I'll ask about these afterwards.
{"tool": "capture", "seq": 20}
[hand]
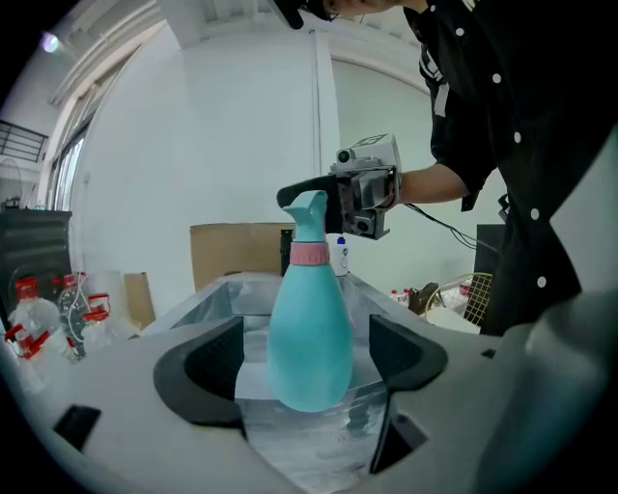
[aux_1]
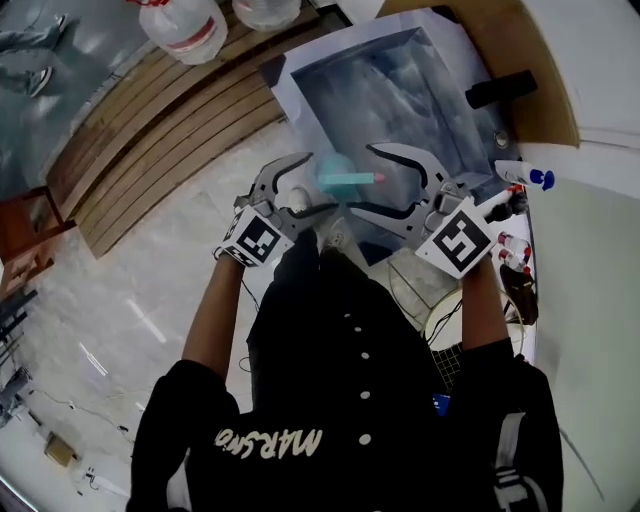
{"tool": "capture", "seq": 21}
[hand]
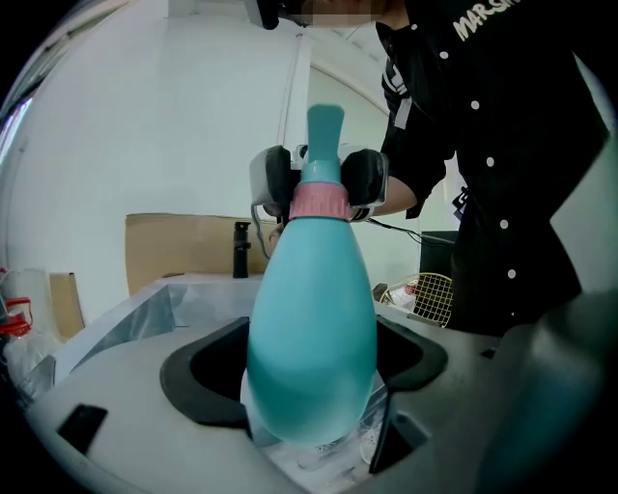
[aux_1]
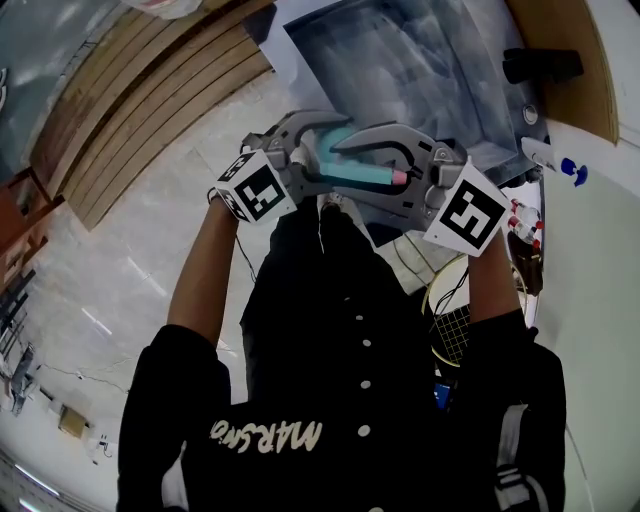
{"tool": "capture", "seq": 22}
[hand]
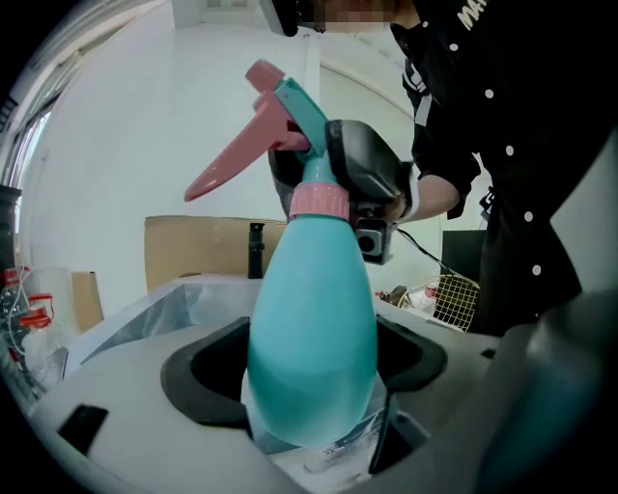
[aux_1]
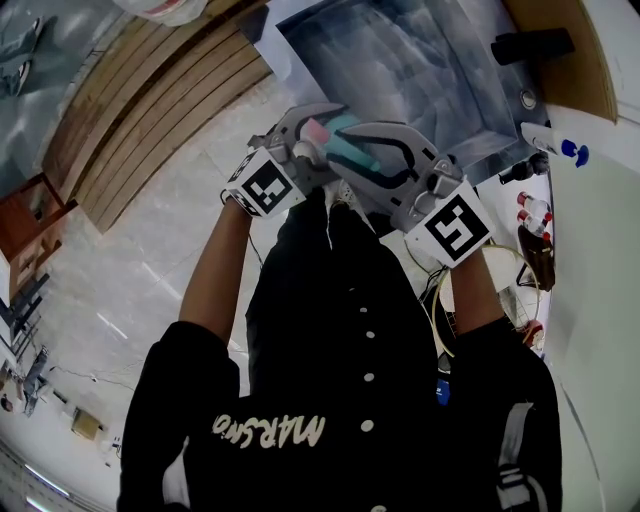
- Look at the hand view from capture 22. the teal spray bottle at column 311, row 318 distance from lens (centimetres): 5.2
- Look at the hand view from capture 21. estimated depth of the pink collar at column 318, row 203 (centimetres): 7.0
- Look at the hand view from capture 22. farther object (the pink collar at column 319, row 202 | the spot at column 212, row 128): spot at column 212, row 128
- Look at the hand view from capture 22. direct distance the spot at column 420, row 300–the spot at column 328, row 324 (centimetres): 154.3
